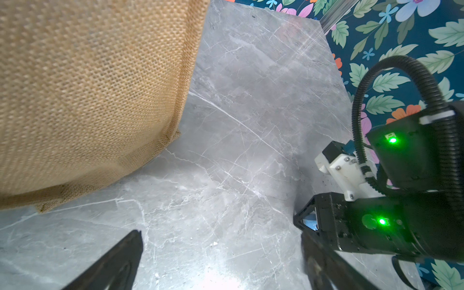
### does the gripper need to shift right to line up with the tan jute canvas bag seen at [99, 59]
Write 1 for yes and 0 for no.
0

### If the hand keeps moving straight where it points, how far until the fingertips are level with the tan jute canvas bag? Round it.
approximately 3cm

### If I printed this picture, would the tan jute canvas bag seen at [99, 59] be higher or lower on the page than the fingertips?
higher

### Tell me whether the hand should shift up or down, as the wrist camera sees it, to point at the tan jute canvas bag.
up

